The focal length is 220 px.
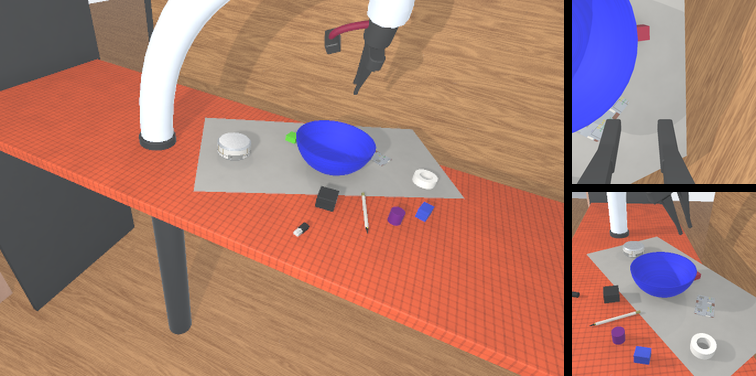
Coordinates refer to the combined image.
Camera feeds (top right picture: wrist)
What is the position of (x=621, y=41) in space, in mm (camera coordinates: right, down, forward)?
(-51, -60, 254)

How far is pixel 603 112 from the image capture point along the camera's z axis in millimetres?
249

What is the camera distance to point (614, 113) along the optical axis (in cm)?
34.6

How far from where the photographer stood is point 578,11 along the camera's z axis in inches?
9.94

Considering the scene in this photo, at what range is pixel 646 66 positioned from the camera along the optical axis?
34.6cm

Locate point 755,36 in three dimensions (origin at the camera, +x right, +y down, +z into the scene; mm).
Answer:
(246, -150, 600)

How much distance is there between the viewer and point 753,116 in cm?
56.6

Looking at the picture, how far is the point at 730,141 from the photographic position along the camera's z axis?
602 millimetres

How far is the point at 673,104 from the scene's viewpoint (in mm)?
409

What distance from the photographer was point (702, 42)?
74.8cm

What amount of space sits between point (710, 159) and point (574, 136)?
0.438 meters

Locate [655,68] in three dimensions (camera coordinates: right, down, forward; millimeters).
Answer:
(-14, -38, 357)

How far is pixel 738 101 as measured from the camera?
1.985 feet
